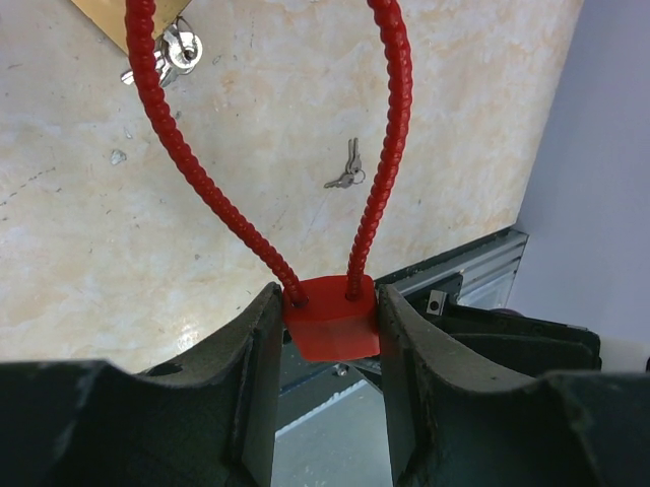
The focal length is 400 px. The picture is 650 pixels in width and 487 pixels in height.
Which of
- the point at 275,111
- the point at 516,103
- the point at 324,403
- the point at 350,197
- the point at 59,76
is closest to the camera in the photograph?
the point at 59,76

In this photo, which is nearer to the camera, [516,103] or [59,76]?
[59,76]

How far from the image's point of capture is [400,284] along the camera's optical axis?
491 mm

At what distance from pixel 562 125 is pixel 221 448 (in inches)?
27.00

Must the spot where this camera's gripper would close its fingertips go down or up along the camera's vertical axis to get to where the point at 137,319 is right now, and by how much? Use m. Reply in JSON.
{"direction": "down", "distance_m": 0.034}

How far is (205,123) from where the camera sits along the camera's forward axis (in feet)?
0.846

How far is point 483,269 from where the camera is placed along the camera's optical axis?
0.639 metres

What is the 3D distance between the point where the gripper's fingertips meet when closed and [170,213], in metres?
0.164

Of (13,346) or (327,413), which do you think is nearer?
(13,346)

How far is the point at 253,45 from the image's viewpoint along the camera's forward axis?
258 mm

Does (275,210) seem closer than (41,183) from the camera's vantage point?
No

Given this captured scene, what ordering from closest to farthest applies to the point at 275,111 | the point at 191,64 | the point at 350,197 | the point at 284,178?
the point at 191,64, the point at 275,111, the point at 284,178, the point at 350,197

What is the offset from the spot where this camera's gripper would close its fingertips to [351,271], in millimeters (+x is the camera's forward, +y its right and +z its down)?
(-22, 6, -10)

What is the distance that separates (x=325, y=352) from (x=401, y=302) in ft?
0.136

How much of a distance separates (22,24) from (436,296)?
0.259 m

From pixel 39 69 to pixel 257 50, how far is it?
124mm

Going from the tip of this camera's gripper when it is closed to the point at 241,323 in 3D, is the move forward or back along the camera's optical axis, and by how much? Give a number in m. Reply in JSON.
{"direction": "back", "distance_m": 0.045}

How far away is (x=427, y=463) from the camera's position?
0.070 m

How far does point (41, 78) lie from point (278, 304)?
17.7 cm

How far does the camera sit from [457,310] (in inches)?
9.56

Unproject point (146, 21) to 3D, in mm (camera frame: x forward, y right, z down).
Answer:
(85, -40, -48)

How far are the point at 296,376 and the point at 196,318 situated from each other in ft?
0.506

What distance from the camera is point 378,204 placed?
0.109m

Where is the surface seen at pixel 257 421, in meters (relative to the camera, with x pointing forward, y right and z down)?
(0.089, -0.016, 0.040)

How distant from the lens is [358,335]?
5.54 inches

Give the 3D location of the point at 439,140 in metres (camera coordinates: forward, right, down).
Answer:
(0.431, 0.119, -0.113)

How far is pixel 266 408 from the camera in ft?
0.334
